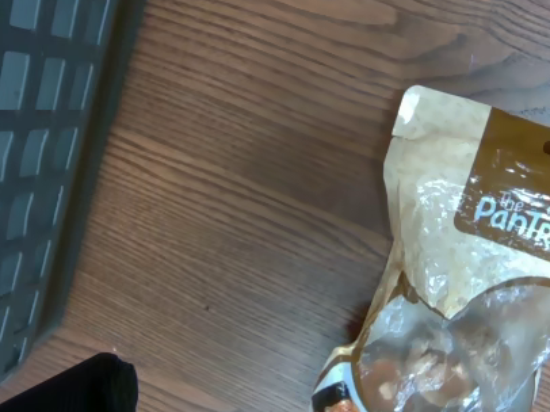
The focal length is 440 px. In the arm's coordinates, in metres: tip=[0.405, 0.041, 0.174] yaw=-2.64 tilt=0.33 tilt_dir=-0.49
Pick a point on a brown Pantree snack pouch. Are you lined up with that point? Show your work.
Brown Pantree snack pouch: pixel (538, 216)
Going straight down, the gripper lands at: (391, 236)
Error right in the picture ≈ 0.071 m
Error up in the picture ≈ 0.018 m
Picture right, in the arm's axes = (cos(yaw), sin(yaw)) = (cos(-2.64), sin(-2.64)) = (-0.877, -0.481)
Picture up, in the arm's axes = (-sin(yaw), cos(yaw)) = (0.481, -0.877)
Move = error right × picture right + error up × picture up = 0.071 × (-0.877, -0.481) + 0.018 × (0.481, -0.877) = (-0.054, -0.050) m
Goal = tip + move = (0.405, 0.041) + (-0.054, -0.050) = (0.351, -0.009) m
Length of the move = √((-0.054)² + (-0.050)²) = 0.074 m
Lined up (within 0.02 m)? 0.074 ≥ 0.02, so no
